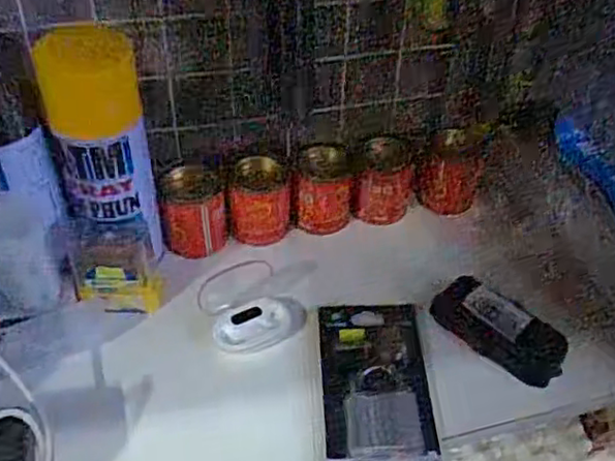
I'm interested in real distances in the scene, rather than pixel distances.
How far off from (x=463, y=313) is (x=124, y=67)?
32.5cm

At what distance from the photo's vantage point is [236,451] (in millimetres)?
483

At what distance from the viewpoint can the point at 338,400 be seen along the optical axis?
491 mm

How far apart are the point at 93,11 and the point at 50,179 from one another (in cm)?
13.4

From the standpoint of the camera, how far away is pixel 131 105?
0.50 meters

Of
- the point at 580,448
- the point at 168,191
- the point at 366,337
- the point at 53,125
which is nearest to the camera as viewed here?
the point at 53,125

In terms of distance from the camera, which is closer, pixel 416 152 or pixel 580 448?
pixel 416 152

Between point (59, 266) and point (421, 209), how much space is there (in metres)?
0.33

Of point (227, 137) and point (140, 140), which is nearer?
point (140, 140)

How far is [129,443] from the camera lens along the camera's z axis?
48.3cm

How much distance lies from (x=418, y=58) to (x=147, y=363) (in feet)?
1.17

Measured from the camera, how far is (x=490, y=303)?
0.55 m

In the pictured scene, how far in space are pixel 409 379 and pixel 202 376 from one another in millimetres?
159

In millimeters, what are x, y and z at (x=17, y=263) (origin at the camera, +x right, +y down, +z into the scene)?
(-216, 24, 513)

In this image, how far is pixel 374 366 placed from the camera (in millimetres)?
505

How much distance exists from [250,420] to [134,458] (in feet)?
0.28

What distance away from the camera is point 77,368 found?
517mm

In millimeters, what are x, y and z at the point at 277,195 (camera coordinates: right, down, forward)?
(-26, -31, 599)

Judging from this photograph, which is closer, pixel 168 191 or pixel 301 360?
pixel 301 360

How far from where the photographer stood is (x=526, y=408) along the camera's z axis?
52.6cm

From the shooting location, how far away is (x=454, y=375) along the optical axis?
0.53 m

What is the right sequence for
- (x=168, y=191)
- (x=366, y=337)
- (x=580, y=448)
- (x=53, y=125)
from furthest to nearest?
(x=580, y=448), (x=168, y=191), (x=366, y=337), (x=53, y=125)

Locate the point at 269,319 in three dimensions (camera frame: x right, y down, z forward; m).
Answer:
(-0.030, 0.071, 0.543)
